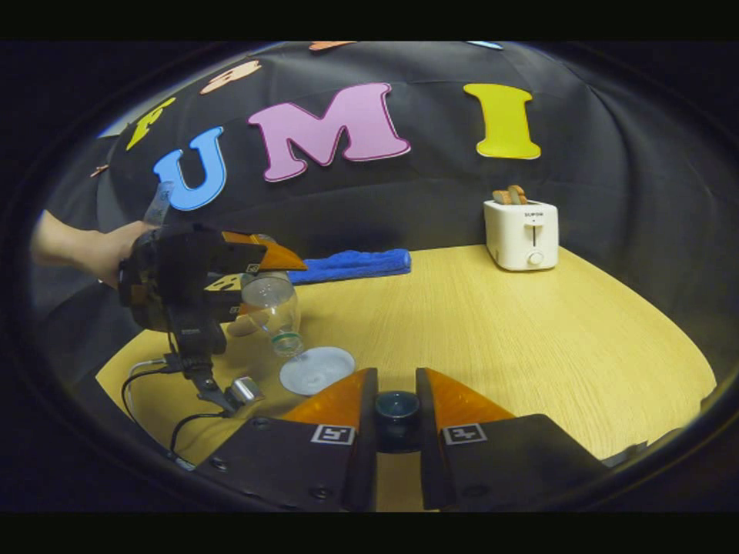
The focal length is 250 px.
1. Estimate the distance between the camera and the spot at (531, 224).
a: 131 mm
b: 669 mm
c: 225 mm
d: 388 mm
d
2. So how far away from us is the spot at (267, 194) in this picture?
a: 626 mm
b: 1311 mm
a
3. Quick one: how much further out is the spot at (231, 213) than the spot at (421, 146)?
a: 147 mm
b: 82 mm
a
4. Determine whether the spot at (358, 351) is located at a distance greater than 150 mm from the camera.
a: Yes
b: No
a
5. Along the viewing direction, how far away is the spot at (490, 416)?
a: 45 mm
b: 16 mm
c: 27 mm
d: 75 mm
d
